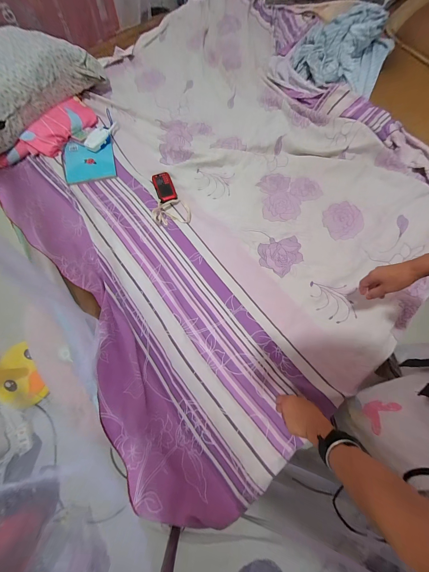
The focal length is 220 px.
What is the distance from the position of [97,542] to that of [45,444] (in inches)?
17.53

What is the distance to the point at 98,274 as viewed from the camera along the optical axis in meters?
0.677

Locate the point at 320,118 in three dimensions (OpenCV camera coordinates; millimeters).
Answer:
(395, -622, 800)

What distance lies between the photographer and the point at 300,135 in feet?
2.718

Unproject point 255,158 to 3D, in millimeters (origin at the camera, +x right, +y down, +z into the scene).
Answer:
(152, -468, 793)

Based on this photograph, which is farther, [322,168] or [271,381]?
[322,168]

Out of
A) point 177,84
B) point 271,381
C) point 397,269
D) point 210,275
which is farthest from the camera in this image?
point 177,84

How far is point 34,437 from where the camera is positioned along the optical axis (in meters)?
0.983

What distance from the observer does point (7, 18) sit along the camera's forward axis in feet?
3.940

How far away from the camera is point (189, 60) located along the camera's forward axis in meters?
1.007

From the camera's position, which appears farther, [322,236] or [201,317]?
[322,236]

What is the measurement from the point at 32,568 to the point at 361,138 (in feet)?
6.146

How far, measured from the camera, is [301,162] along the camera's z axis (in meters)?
0.799

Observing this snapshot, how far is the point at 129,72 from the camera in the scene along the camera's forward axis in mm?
1011

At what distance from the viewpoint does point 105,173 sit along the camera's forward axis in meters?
0.808

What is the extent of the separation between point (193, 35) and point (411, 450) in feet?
5.749

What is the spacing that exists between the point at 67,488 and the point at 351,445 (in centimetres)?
119.5

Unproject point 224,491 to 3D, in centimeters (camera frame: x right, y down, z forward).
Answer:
(2.2, 43.6, 45.7)

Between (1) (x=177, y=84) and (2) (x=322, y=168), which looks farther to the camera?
(1) (x=177, y=84)

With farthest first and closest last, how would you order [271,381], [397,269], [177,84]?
[177,84] → [271,381] → [397,269]

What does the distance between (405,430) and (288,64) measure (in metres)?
1.278

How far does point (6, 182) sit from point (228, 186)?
2.716 feet

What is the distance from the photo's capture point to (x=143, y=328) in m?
0.625
